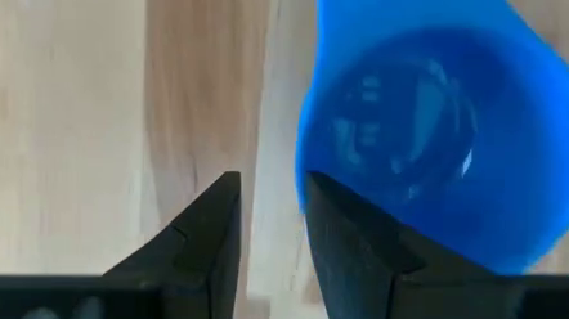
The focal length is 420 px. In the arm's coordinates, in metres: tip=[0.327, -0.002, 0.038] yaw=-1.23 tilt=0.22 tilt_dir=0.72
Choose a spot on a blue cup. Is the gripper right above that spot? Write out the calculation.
Blue cup: pixel (456, 124)
Going straight down, the gripper lands at: (277, 150)
Error right in the picture ≈ 0.061 m
Error up in the picture ≈ 0.012 m
Picture right, in the arm's axes = (cos(yaw), sin(yaw)) = (cos(-1.23), sin(-1.23)) = (0.334, -0.942)
Picture up, in the arm's axes = (-sin(yaw), cos(yaw)) = (0.942, 0.334)
Move = error right × picture right + error up × picture up = 0.061 × (0.334, -0.942) + 0.012 × (0.942, 0.334) = (0.032, -0.053) m
New position = tip + move = (0.327, -0.002) + (0.032, -0.053) = (0.359, -0.055) m
Distance to move = √(0.032² + (-0.053)²) = 0.062 m
Lined up (within 0.02 m)? 0.062 ≥ 0.02, so no
